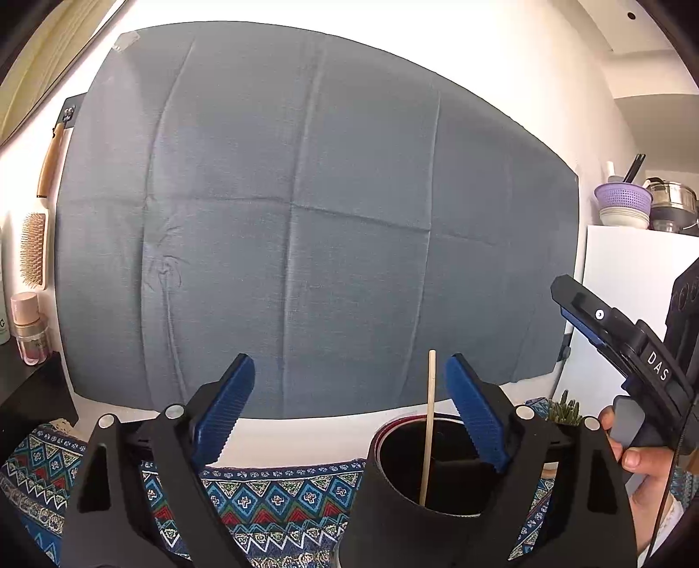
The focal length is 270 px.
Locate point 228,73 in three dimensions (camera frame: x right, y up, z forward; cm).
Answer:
(-16.5, 29.1, 25.8)

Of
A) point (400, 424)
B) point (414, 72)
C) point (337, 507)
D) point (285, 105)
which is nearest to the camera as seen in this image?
point (400, 424)

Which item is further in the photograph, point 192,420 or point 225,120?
point 225,120

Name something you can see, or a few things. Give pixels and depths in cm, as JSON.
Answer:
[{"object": "patterned tabletop cloth", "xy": [271, 503], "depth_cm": 21.0}, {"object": "chopstick", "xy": [428, 428], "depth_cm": 17.1}, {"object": "black cup", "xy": [393, 493], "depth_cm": 10.1}]

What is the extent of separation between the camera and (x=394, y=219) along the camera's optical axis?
0.370 metres

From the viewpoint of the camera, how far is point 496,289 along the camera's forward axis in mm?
462

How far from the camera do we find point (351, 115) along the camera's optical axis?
32.6cm

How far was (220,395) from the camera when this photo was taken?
0.082 m

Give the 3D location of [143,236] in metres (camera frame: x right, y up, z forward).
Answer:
(-0.259, 0.061, 0.266)

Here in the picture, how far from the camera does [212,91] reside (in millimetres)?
258

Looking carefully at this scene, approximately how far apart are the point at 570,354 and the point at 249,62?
1.078 meters

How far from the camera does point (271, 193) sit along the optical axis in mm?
311

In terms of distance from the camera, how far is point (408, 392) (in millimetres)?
433

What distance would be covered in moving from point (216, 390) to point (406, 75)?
1.578ft

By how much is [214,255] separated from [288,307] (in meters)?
0.116

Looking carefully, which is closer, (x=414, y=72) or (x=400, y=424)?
(x=400, y=424)

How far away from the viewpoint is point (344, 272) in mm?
358

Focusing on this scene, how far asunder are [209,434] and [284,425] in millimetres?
348
